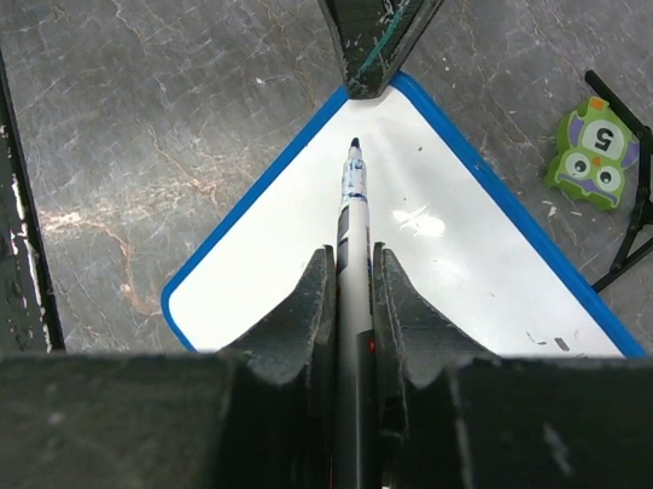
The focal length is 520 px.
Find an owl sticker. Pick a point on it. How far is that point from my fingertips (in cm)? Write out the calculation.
Where the fingertips would meet: pixel (357, 259), depth ≈ 15.0 cm
Owl sticker: pixel (598, 145), depth ≈ 35.4 cm
Ahead = object depth - fingertip depth = 35.4 - 15.0 = 20.4 cm
Right of the fingertips ≈ 16.1 cm
Down from the fingertips ≈ -5.4 cm
Total distance = sqrt(ahead^2 + right^2 + down^2) = sqrt(20.4^2 + 16.1^2 + (-5.4)^2) = 26.5 cm
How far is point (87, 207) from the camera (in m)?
0.335
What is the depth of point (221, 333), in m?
0.287
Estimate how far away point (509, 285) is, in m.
0.201
